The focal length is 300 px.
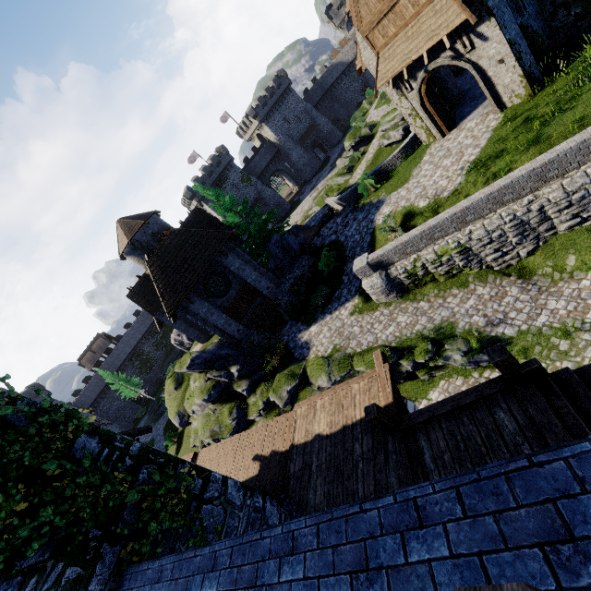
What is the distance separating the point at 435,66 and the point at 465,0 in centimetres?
282

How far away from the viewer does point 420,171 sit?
1777 centimetres

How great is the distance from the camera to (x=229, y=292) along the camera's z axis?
21.3 metres

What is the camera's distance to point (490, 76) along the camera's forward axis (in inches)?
547

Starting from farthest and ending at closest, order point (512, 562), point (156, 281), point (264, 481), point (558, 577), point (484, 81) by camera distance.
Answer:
point (156, 281), point (484, 81), point (264, 481), point (512, 562), point (558, 577)

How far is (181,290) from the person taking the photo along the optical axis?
19688 millimetres

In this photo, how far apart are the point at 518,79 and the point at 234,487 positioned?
19614 mm

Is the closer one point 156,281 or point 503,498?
point 503,498

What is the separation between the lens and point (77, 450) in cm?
591

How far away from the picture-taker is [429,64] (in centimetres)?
1485

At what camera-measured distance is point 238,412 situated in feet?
66.0

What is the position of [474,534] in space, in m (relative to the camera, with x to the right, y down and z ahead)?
(1.24, 1.66, 2.05)

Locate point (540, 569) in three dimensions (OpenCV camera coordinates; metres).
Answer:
(1.45, 1.61, 1.74)

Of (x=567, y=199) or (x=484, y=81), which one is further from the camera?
(x=484, y=81)

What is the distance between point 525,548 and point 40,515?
22.7 ft

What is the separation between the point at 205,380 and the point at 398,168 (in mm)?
20230

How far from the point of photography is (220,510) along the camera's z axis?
7129 mm

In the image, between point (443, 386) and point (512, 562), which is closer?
point (512, 562)

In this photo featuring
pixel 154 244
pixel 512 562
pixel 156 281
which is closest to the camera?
pixel 512 562

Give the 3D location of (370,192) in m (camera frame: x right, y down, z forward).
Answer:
(5.45, -7.46, 21.41)

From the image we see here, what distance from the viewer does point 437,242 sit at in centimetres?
1452

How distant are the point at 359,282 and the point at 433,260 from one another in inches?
196

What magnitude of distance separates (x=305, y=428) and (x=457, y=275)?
10.8 m
